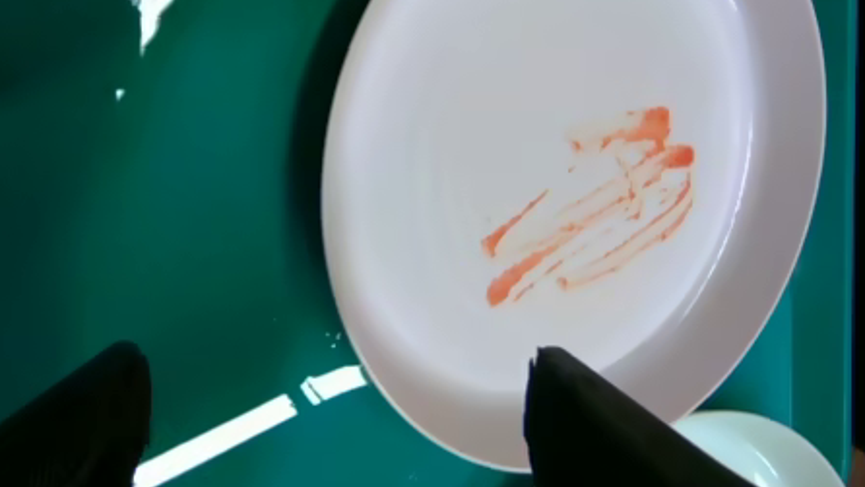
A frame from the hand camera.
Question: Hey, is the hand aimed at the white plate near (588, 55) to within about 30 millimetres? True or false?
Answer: false

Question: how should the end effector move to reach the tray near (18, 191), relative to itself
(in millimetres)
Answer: 73 millimetres to the left, 0 millimetres up, 55 millimetres forward

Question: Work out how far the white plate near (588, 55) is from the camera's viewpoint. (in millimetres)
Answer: 195 millimetres

